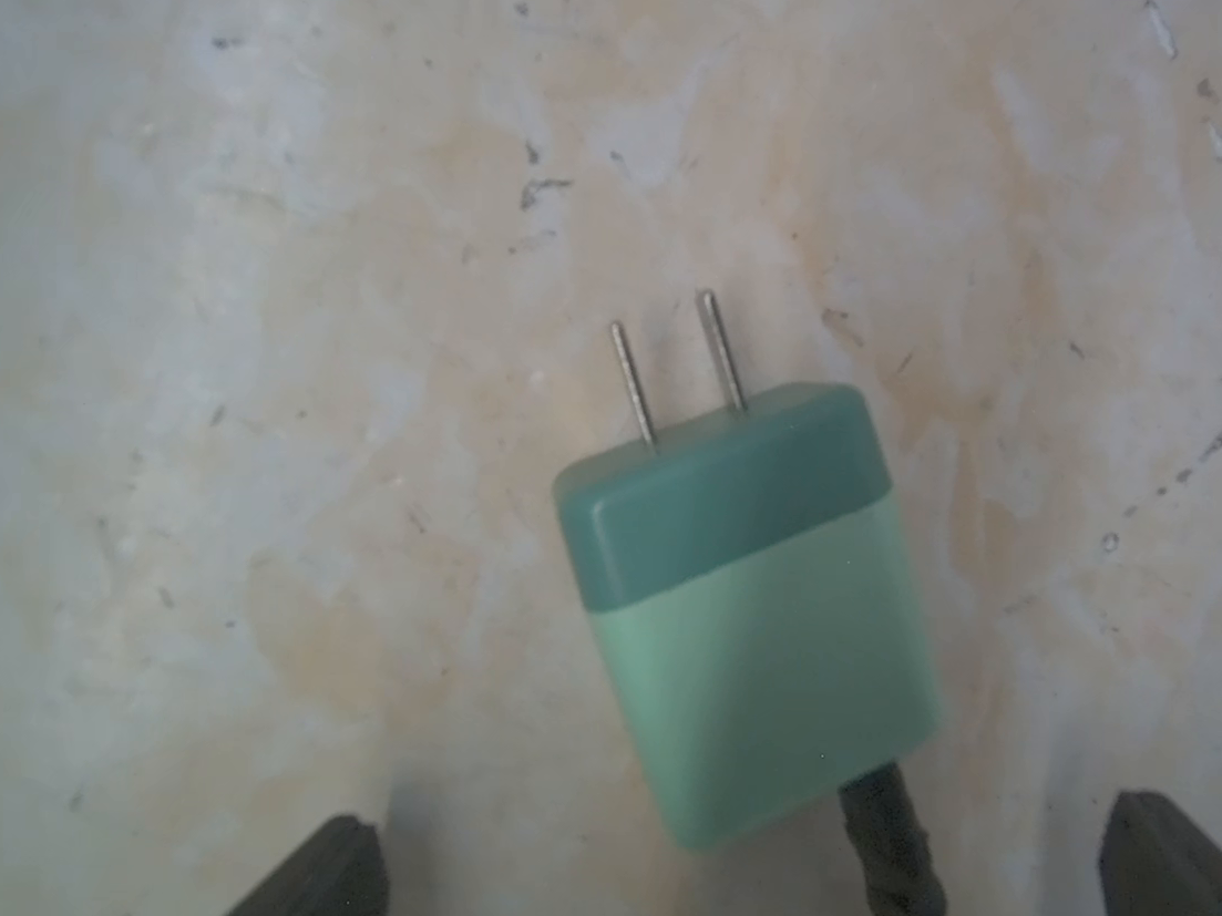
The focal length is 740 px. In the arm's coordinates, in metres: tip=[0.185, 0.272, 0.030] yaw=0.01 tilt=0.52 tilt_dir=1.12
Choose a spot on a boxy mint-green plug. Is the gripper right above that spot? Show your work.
Boxy mint-green plug: at (742, 606)
Where the gripper would land: (703, 761)
Error right in the picture ~ -0.003 m
Error up in the picture ~ 0.029 m
Picture right, in the arm's axes = (cos(yaw), sin(yaw)) = (cos(0.01), sin(0.01)) = (1.000, 0.010)
Picture up, in the arm's axes = (-sin(yaw), cos(yaw)) = (-0.010, 1.000)
Move = error right * picture right + error up * picture up = -0.003 * (1.000, 0.010) + 0.029 * (-0.010, 1.000) = (-0.003, 0.029) m
Target = tip + move = (0.185, 0.272) + (-0.003, 0.029) = (0.182, 0.301) m
Distance to move = sqrt((-0.003)**2 + 0.029**2) = 0.029 m
Lined up (within 0.02 m)? 0.029 >= 0.02, so no
